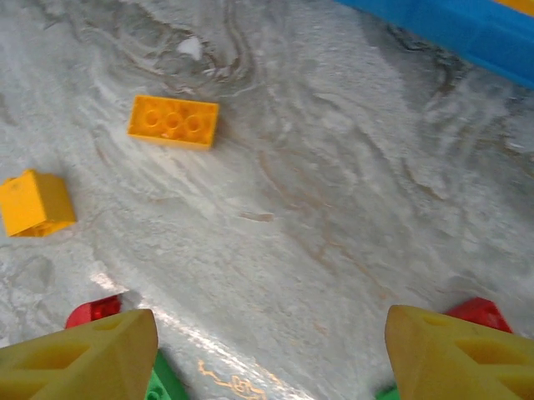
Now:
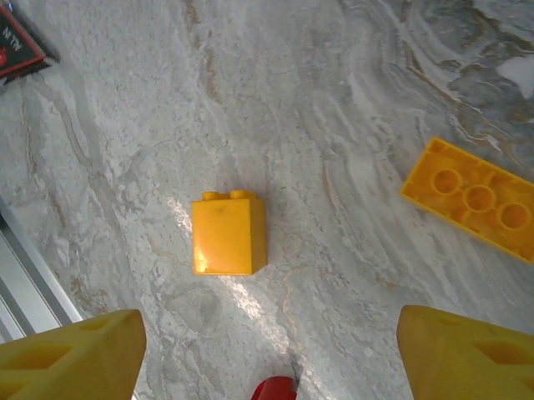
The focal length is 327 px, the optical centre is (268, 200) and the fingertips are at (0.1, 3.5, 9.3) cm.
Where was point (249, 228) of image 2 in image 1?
[37, 190]
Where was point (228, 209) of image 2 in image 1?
[19, 183]
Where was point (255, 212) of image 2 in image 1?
[44, 181]
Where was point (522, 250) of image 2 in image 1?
[203, 139]
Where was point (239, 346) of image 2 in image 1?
[74, 289]
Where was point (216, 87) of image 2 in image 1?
[11, 116]
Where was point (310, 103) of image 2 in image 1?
[76, 105]
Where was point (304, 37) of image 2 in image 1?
[61, 66]
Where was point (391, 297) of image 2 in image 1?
[161, 208]
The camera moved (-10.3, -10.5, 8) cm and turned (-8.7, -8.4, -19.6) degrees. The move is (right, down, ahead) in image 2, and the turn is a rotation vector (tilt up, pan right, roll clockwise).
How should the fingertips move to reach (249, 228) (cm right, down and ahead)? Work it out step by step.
In image 1: (37, 190)
Lens distortion: small
With the camera's turn undone = (37, 190) rotated by (8.7, 8.4, 19.6) degrees = (119, 78)
Parallax in y = 78 − 228 = -150 px
Pixels from centre = 78 − 200 = -122 px
Depth = (focal length × move down − pixels from centre × move ahead) / parallax = (327 × (-10.5) − (-122) × 8) / (-150) = (-3433.5 − (-976)) / (-150) = -2457.5 / (-150) = 16.4 cm
Right of the camera = (x − centre x) × depth / focal length = (249 − 268) × 16.4 / 327 = -1.0 cm
Down from the camera = (y − centre y) × depth / focal length = (228 − 200) × 16.4 / 327 = 1.4 cm
From the fingertips = (right, down, depth) − fingertips = (-1.0, 1.4, 16.4) − (0.1, 3.5, 9.3) = (-1.1, -2.1, 7.1) cm
Is that point where the fingertips would close? no
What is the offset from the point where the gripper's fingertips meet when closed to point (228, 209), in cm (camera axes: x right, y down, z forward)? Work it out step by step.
In image 1: (19, 183)
Lens distortion: small
With the camera's turn undone = (19, 183) rotated by (8.7, 8.4, 19.6) degrees = (106, 66)
Parallax in y = 66 − 209 = -143 px
Pixels from centre = 66 − 200 = -134 px
Depth = (focal length × move down − pixels from centre × move ahead) / parallax = (327 × (-10.5) − (-134) × 8) / (-143) = (-3433.5 − (-1072)) / (-143) = -2361.5 / (-143) = 16.5 cm
Right of the camera = (x − centre x) × depth / focal length = (228 − 268) × 16.5 / 327 = -2.0 cm
Down from the camera = (y − centre y) × depth / focal length = (209 − 200) × 16.5 / 327 = 0.5 cm
From the fingertips = (right, down, depth) − fingertips = (-2.0, 0.5, 16.5) − (0.1, 3.5, 9.3) = (-2.1, -3.0, 7.2) cm
Is that point where the fingertips would close? no
